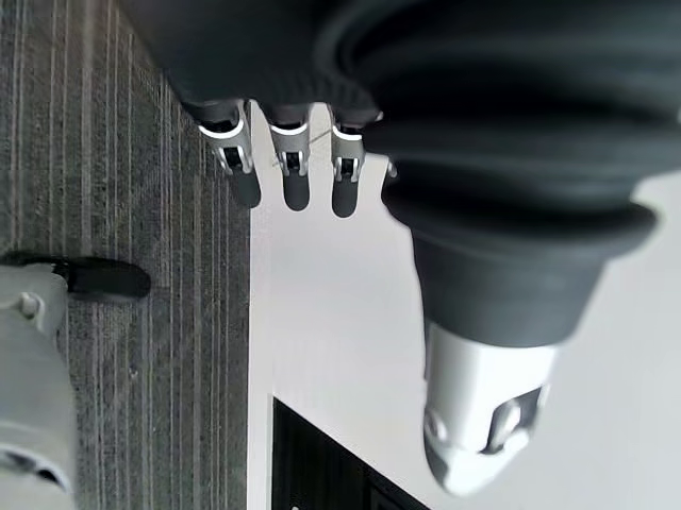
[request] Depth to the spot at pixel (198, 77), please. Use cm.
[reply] 6.6 centimeters
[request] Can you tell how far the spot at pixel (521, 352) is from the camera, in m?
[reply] 0.050 meters
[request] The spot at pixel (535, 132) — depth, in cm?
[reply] 4.0 centimeters
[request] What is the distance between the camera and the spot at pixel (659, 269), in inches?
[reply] 6.9 inches
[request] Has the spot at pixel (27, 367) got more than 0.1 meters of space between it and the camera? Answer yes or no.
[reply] Yes
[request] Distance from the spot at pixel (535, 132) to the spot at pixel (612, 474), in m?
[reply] 0.242 meters
